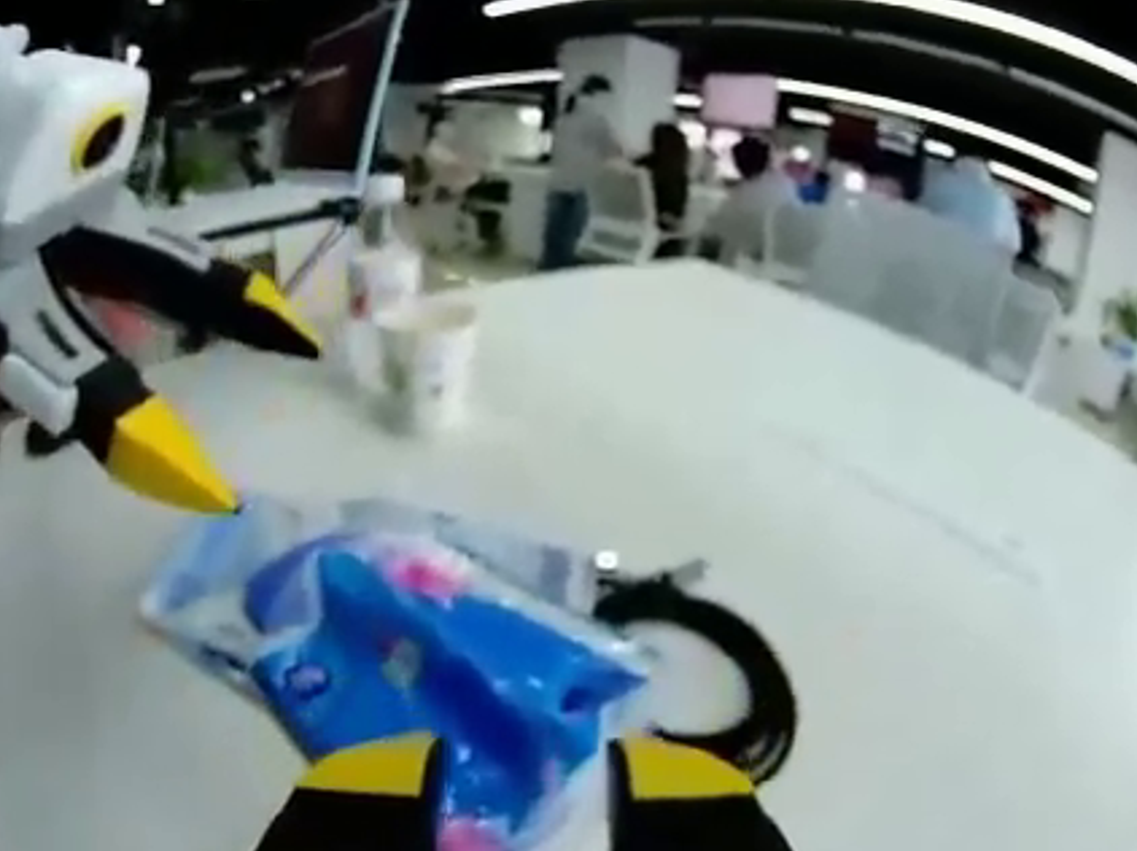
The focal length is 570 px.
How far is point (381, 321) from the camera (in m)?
0.389
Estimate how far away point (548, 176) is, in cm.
330.4
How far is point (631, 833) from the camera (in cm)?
7.6
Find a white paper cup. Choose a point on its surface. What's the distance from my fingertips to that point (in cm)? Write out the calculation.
Where the fingertips would meet: at (563, 722), depth ≈ 12.8 cm
White paper cup: at (427, 337), depth ≈ 35.9 cm
Forward = object depth - fingertip depth = 35.9 - 12.8 = 23.1 cm
Right of the fingertips ≈ -6.9 cm
Down from the fingertips ≈ -15.3 cm
Straight-line distance = sqrt(forward^2 + right^2 + down^2) = sqrt(23.1^2 + (-6.9)^2 + (-15.3)^2) = 28.6 cm
